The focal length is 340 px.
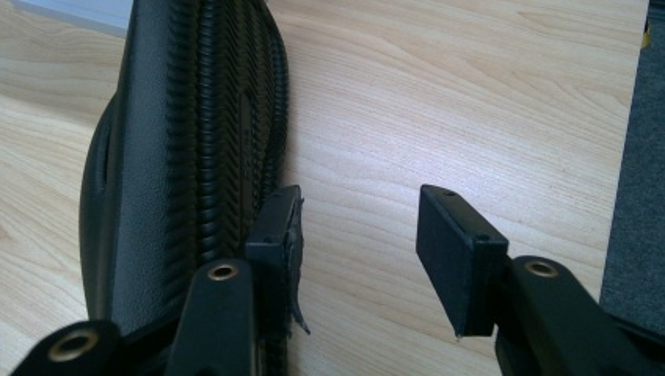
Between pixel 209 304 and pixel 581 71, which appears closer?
pixel 209 304

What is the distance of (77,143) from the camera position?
245mm

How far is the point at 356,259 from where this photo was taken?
7.66 inches

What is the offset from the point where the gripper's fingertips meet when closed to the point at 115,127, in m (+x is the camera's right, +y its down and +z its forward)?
(-0.086, -0.028, 0.009)

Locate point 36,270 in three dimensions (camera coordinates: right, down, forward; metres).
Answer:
(-0.184, 0.052, 0.211)

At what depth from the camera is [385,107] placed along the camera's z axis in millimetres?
231

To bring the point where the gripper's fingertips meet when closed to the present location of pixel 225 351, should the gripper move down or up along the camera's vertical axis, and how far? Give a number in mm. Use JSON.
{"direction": "down", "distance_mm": 18}

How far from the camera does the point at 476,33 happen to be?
24.7 cm

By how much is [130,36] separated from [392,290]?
0.169 meters

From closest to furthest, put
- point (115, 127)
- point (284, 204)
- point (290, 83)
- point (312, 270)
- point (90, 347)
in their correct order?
point (90, 347)
point (284, 204)
point (115, 127)
point (312, 270)
point (290, 83)

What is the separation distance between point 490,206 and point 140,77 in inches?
7.32

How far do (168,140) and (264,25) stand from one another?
134 mm

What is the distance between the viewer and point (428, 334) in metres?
0.176

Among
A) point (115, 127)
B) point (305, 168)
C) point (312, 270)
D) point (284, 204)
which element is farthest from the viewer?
point (305, 168)

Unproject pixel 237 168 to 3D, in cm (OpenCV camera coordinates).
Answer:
(-4.2, -0.9, 15.1)

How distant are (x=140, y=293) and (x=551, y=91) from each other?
254 millimetres

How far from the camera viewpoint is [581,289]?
62mm

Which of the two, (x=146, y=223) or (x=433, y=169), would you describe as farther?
(x=433, y=169)

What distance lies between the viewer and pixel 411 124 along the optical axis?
0.735 feet

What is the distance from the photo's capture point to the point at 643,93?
34.49 inches

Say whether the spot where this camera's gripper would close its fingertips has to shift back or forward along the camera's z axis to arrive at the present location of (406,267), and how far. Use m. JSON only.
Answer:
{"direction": "forward", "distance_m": 0.078}

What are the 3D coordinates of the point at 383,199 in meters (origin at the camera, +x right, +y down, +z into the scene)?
(0.031, 0.007, 0.206)

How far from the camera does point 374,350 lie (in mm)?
176

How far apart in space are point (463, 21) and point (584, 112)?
0.105 metres

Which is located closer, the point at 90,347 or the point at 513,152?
the point at 90,347

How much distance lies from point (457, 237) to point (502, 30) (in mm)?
231

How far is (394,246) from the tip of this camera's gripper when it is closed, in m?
0.091
